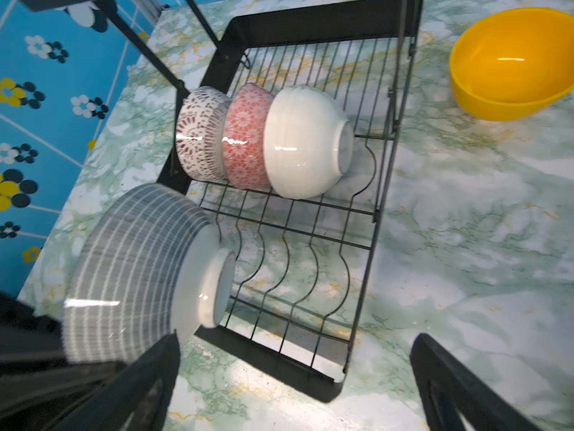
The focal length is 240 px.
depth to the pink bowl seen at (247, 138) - 0.25 meters
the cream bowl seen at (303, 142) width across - 0.09 meters
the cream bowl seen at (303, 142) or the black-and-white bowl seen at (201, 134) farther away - the black-and-white bowl
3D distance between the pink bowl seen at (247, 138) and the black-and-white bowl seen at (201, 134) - 0.07 meters
